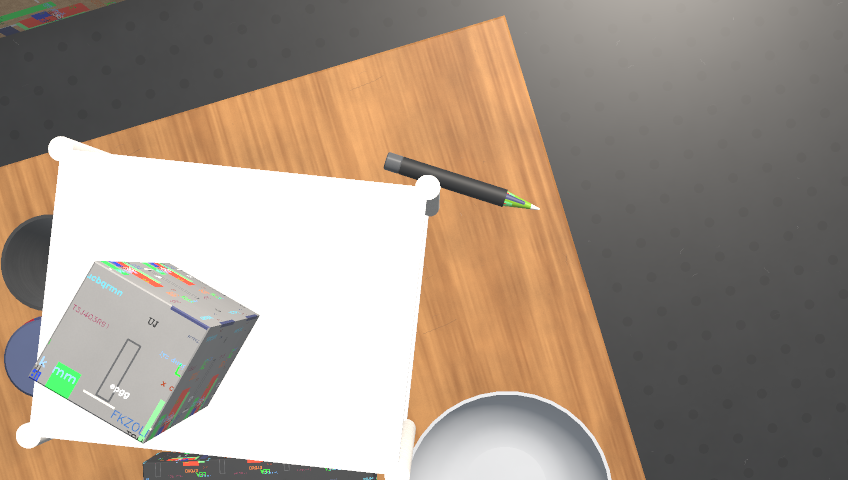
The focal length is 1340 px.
Q1. How far away from the viewer does the box at (x=143, y=346) sit?
A1. 0.72 meters

Q2. Need depth of the marker at (x=455, y=182) from the camera.
A2. 1.19 meters

Q3. distance the surface at (x=181, y=137) and the surface at (x=556, y=152)
A3. 0.78 meters

Q4. hey which is further back, the surface at (x=677, y=455) or the surface at (x=181, y=137)
A4. the surface at (x=677, y=455)

